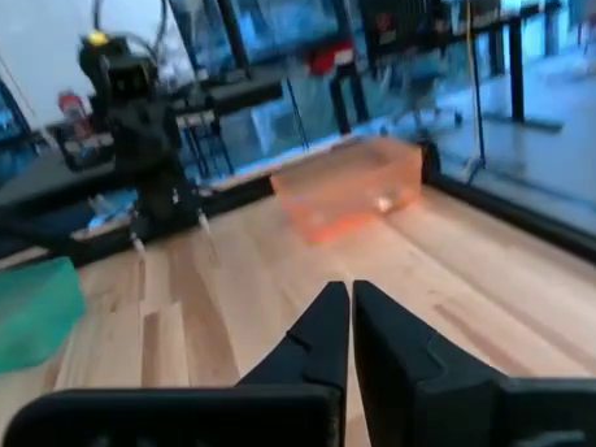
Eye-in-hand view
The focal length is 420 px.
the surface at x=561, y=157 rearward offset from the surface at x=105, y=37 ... 191 centimeters.
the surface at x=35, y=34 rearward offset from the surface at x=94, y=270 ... 212 centimeters.
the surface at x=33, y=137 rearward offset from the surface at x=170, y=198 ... 228 centimeters.
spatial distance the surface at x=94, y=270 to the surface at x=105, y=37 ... 33 centimeters.
